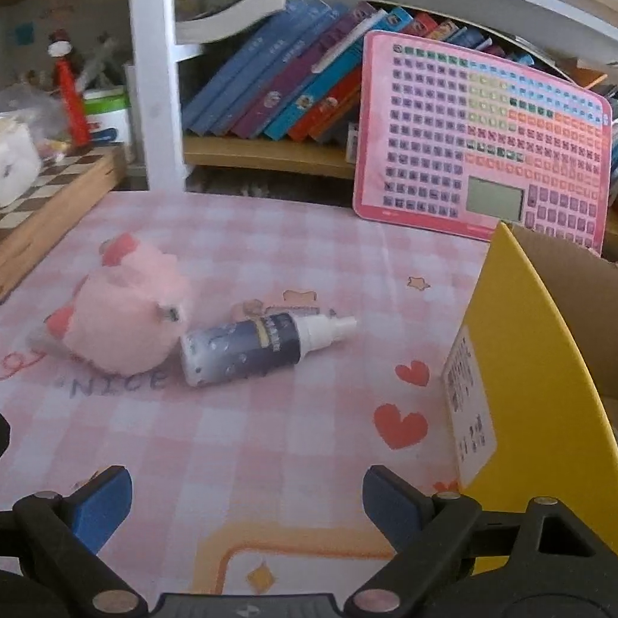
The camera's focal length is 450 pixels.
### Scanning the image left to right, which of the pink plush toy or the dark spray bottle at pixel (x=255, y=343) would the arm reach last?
the dark spray bottle

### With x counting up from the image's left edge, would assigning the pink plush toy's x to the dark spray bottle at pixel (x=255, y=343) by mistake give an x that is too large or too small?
too small

